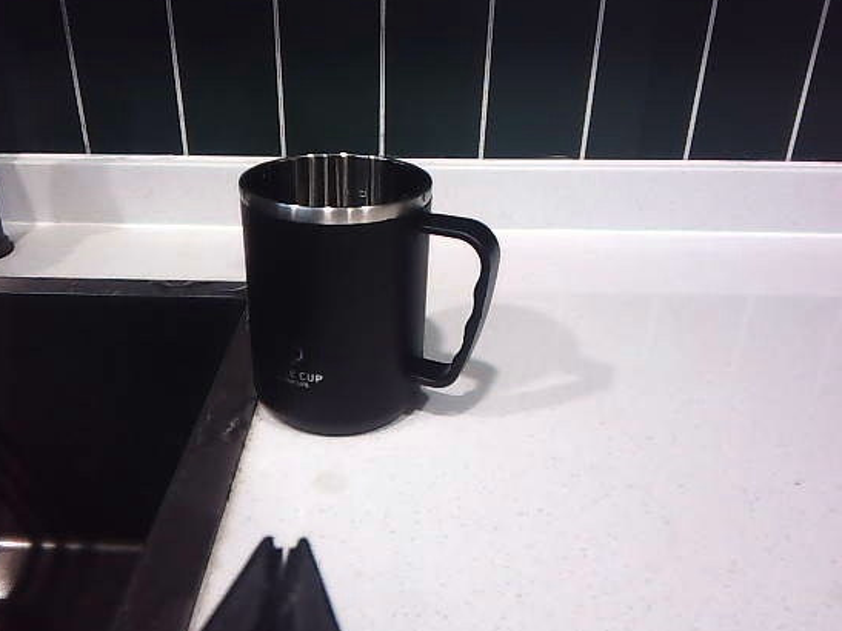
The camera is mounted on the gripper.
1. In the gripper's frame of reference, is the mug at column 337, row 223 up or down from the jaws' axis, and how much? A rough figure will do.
down: 0.04 m
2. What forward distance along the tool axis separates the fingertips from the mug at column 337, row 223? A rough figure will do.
0.19 m
